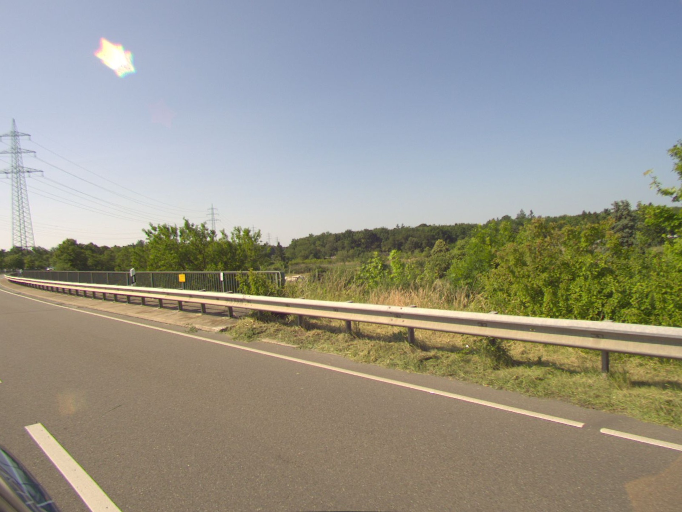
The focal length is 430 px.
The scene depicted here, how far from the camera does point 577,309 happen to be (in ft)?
24.8

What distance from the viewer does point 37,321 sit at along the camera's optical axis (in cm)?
1225

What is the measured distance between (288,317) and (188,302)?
3.02 m

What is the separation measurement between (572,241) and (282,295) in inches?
253

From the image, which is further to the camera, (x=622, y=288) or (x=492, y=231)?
(x=492, y=231)

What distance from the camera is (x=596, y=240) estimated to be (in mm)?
8285

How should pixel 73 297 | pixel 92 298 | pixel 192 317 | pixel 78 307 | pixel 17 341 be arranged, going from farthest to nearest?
1. pixel 73 297
2. pixel 92 298
3. pixel 78 307
4. pixel 192 317
5. pixel 17 341

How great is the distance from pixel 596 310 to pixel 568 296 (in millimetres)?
561

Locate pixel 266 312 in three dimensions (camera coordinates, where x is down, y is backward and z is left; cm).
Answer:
(111, -873, 152)

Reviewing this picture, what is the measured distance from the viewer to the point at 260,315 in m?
9.41

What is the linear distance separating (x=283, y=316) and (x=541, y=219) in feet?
19.4

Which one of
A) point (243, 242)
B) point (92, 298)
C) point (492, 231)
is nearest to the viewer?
point (492, 231)

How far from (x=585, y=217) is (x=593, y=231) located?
0.35 m

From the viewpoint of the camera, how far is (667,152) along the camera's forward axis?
27.4 ft

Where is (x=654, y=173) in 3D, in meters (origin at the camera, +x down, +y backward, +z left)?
(-1.41, -7.34, -5.48)

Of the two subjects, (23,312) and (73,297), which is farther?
(73,297)

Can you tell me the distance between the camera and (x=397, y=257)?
14591 millimetres

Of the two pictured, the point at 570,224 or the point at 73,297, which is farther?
the point at 73,297

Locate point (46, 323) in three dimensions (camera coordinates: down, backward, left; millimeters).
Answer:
(1757, -11630, 7958)

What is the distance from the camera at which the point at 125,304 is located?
1505 centimetres

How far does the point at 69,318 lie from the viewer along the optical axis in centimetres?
1259

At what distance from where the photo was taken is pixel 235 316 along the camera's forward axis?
1059 cm

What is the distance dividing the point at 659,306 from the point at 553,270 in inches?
76.8
